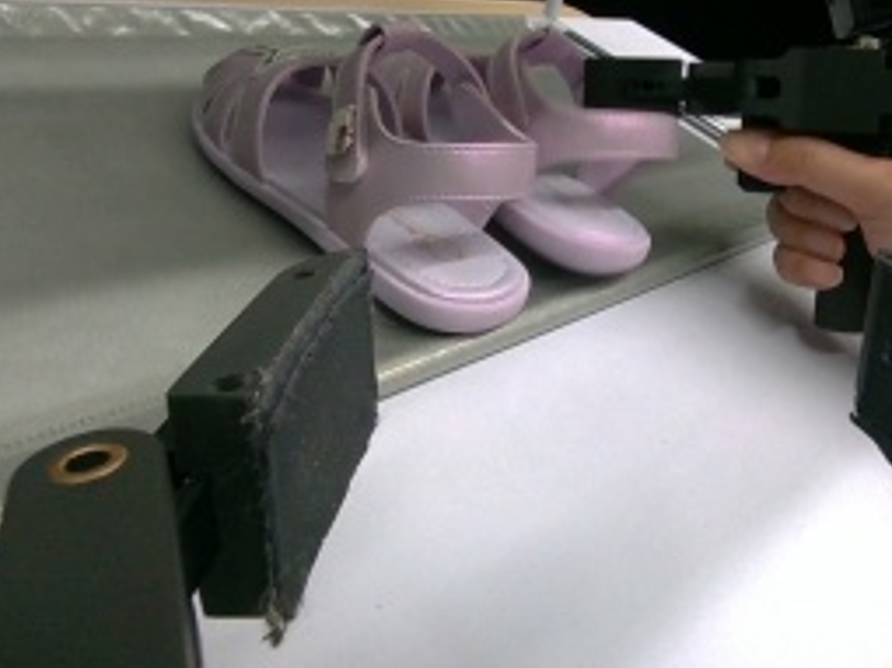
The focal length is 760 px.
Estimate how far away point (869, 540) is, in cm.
24.3
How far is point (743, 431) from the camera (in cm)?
26.7
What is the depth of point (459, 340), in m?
0.247
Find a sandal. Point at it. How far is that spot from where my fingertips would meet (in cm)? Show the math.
Where the fingertips would meet: pixel (617, 299), depth ≈ 11.4 cm
Sandal: pixel (386, 166), depth ≈ 22.8 cm
Ahead = object depth − fingertip depth = 22.8 − 11.4 = 11.4 cm
Right of the fingertips ≈ -6.0 cm
Down from the fingertips ≈ -3.2 cm
Straight-line distance = √(ahead² + right² + down²) = √(11.4² + (-6.0)² + (-3.2)²) = 13.3 cm
